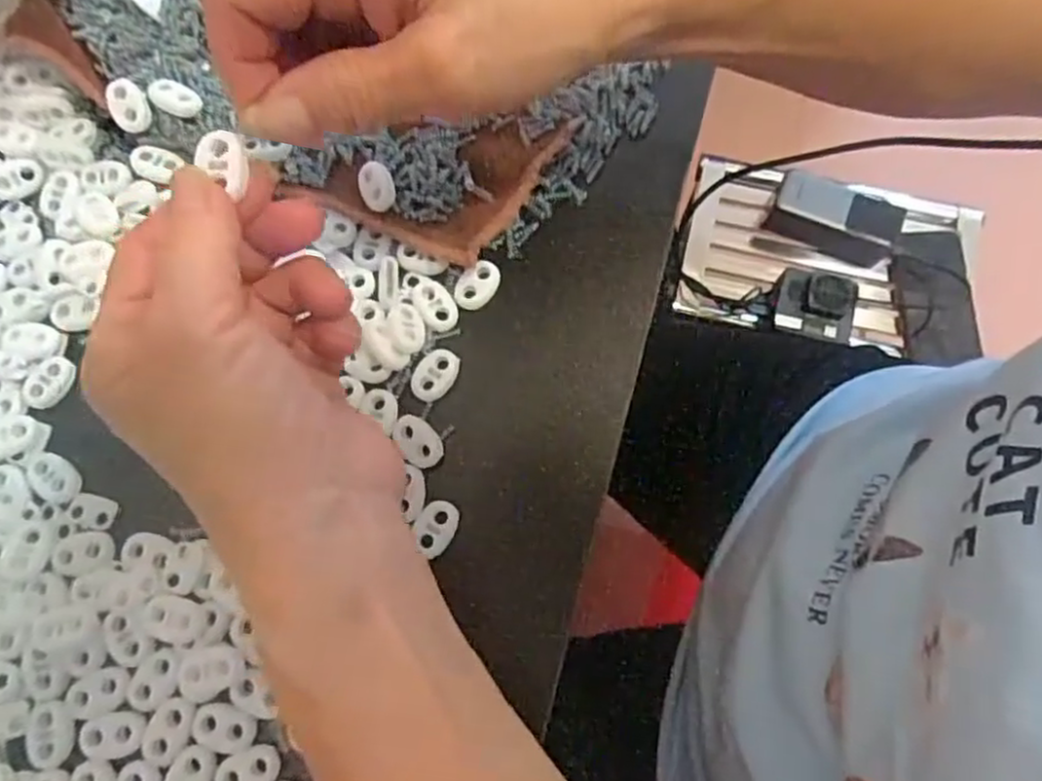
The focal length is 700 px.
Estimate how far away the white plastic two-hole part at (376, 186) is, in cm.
29.8
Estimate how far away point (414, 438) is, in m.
0.27
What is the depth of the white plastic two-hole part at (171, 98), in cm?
30.4
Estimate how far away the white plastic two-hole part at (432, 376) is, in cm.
28.2
